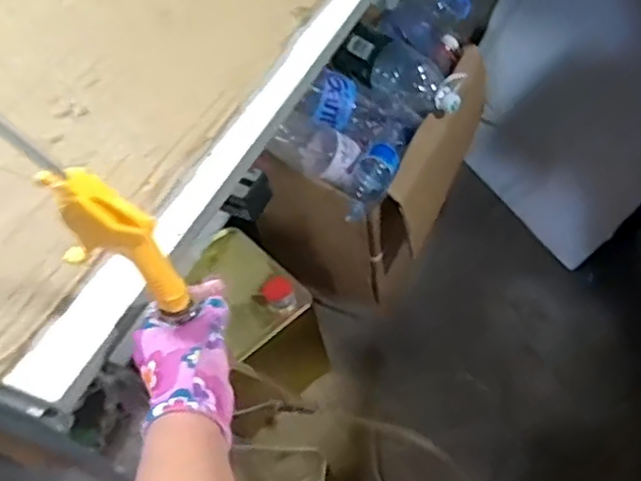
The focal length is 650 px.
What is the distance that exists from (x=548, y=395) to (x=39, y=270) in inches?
46.88

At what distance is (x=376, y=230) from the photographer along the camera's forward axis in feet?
4.038

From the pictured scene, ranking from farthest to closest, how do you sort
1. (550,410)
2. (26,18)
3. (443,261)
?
(443,261), (550,410), (26,18)

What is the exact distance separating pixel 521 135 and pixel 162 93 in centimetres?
108.6

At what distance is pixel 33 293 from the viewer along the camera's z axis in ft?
1.863

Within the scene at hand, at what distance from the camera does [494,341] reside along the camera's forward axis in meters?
1.523

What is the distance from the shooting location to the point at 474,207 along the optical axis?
65.29 inches

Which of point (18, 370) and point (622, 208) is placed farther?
point (622, 208)

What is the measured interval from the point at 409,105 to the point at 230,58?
0.612 metres

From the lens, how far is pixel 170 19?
769 millimetres

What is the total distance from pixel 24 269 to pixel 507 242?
1.250 m

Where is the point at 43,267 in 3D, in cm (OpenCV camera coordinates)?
(-21.1, 2.4, 57.8)

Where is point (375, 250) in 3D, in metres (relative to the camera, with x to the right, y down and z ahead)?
(0.113, 0.021, 1.277)

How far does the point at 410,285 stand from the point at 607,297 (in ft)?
1.558

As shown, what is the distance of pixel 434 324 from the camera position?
155.1 cm

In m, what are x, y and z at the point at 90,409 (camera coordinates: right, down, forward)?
(-0.191, 0.147, 0.608)

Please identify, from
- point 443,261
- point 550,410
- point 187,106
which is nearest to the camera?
point 187,106

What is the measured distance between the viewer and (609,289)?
140.5 centimetres

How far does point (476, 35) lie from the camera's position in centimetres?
179.4

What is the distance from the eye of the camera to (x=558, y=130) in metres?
1.484

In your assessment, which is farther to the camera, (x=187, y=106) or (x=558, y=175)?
(x=558, y=175)

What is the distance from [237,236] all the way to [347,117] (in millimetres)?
319

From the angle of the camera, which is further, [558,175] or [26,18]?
[558,175]
